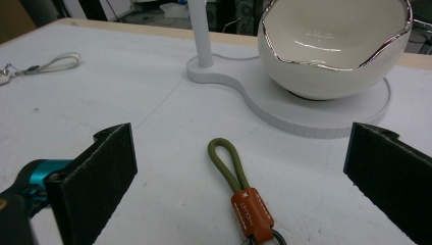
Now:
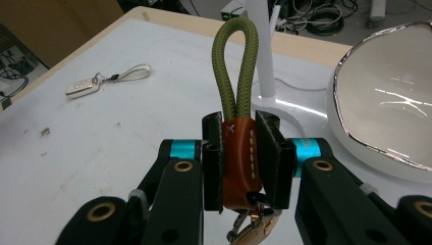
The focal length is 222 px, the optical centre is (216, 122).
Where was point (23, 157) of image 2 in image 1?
out of view
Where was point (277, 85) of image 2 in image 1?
[215, 58]
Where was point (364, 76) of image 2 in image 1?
[286, 30]
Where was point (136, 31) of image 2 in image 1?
[62, 33]
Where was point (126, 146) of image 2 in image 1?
[46, 128]
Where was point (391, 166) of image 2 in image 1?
[319, 80]
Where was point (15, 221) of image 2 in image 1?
out of view
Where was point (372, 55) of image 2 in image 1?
[289, 10]
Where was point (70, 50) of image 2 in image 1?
out of view
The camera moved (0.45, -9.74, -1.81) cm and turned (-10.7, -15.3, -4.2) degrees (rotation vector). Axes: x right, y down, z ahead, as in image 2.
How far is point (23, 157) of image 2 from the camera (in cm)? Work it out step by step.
Match in image 1: out of view, so can't triangulate
Estimated depth: about 37.6 cm
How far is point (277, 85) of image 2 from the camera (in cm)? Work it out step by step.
Match in image 1: (215, 58)
Lens distortion: small
Without the rotation = (215, 58) rotated by (10.7, 15.3, 4.2) degrees = (285, 8)
Shift in y = 8 - 85 = -77 px
Pixels from centre = 8 - 122 = -114 px
Depth = (focal length * move down - pixels from centre * move ahead) / shift = (222 * (-9.74) - (-114) * (-1.81)) / (-77) = (-2162.28 - 206.34) / (-77) = -2368.62 / (-77) = 30.8 cm
